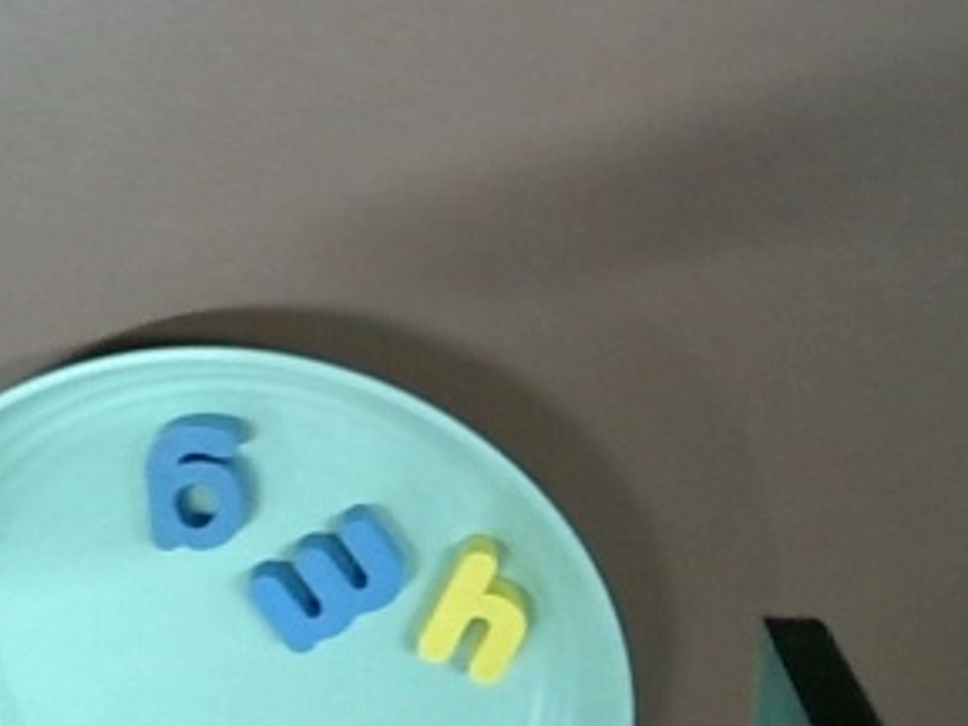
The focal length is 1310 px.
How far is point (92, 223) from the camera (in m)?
0.312
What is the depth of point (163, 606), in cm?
33.3
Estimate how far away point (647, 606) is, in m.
0.338
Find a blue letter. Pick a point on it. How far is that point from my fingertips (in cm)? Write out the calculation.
Where the fingertips would meet: pixel (375, 681), depth: about 16.4 cm
Blue letter: pixel (337, 576), depth: about 32.3 cm
Ahead = object depth - fingertip depth = 32.3 - 16.4 = 15.9 cm
Right of the fingertips: about -1.9 cm
Down from the fingertips: about 3.4 cm
Straight-line distance = sqrt(ahead^2 + right^2 + down^2) = sqrt(15.9^2 + (-1.9)^2 + 3.4^2) = 16.4 cm
